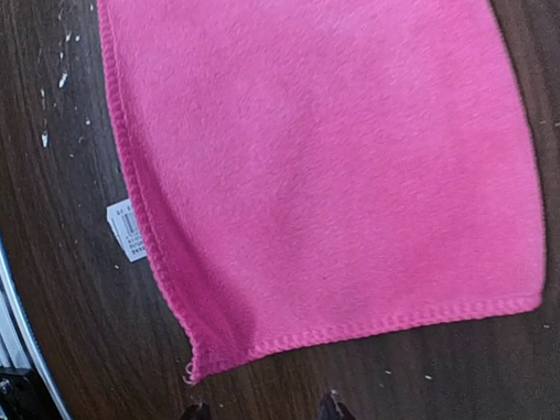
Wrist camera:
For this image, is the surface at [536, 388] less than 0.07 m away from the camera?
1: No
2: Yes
1
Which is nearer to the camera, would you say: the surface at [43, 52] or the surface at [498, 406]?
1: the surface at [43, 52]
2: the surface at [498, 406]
2
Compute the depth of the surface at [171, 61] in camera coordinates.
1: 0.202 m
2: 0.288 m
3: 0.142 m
3
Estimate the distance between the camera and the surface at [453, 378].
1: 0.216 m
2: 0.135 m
2
